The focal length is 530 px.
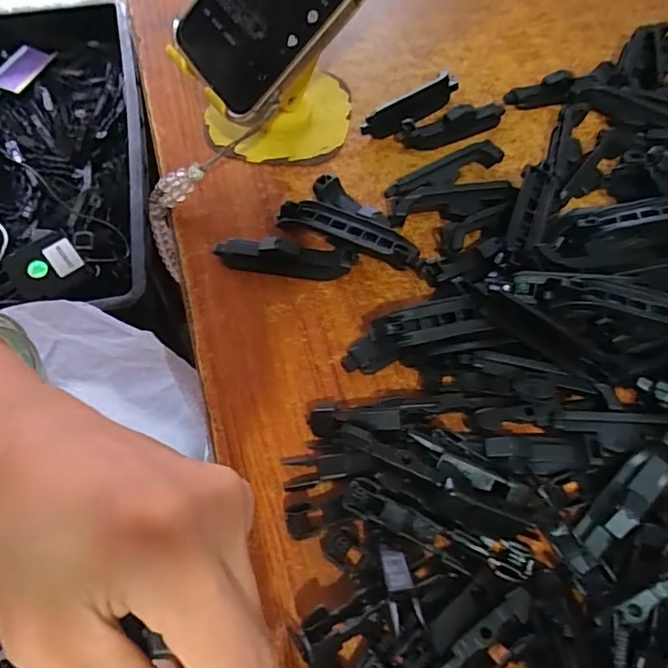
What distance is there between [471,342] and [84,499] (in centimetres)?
18.1

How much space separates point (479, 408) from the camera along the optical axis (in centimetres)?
24.3

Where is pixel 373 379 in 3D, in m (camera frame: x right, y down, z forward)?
(0.019, 0.023, 0.261)

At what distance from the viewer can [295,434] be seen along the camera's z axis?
24.6 centimetres

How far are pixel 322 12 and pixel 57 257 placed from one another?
47.7 centimetres

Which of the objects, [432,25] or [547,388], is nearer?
[547,388]

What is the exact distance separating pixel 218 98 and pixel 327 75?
11.3 cm

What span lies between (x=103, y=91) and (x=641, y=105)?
769 mm

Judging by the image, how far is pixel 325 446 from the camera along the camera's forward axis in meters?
0.24

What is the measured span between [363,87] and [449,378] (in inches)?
8.63

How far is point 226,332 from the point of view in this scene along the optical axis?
0.27 metres

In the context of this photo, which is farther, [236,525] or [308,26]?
[308,26]

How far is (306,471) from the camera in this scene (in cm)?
23.9

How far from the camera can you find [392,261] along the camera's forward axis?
11.44 inches

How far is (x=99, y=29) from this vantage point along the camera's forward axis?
86.5 centimetres

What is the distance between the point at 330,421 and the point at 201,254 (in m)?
0.12

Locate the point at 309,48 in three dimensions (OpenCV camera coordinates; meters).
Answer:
(-0.012, -0.140, 0.259)

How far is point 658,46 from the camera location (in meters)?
0.37

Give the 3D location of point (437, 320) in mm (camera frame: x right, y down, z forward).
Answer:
(50, -6, 254)

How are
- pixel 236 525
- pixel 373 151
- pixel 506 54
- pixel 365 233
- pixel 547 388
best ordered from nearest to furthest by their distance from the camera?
pixel 236 525
pixel 547 388
pixel 365 233
pixel 373 151
pixel 506 54

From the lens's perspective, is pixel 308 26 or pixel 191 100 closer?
pixel 308 26

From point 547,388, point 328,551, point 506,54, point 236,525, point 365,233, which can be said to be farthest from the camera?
point 506,54

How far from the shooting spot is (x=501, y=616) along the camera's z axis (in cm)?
20.0
